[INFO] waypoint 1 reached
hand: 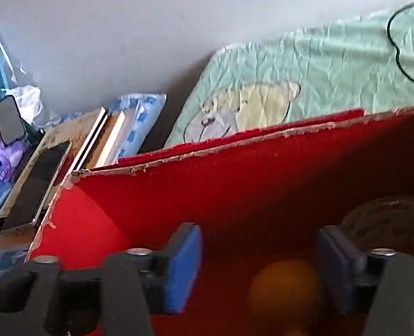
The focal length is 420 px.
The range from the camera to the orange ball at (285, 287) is 274mm.
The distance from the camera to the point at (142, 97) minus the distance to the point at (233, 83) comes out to 126mm.
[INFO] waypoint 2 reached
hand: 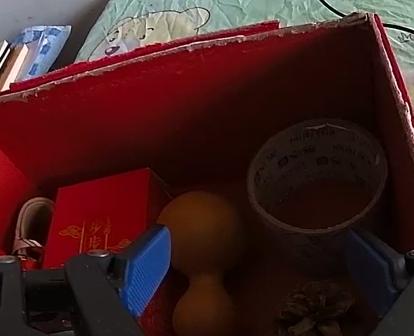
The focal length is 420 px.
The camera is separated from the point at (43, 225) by 335mm.
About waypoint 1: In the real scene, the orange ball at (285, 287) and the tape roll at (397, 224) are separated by 95mm, point to point.
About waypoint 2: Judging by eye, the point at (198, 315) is 239mm from the camera.
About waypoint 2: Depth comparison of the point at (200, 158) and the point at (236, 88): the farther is the point at (200, 158).
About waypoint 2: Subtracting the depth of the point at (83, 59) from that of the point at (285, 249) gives -280mm.
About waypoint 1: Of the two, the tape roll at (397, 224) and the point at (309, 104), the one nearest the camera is the tape roll at (397, 224).
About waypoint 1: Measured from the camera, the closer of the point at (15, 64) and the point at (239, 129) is the point at (239, 129).
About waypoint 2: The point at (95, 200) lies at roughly 304mm from the camera.
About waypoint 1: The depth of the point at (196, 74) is 768mm.
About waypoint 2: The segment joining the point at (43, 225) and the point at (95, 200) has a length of 68mm.
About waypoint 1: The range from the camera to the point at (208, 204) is 332mm.
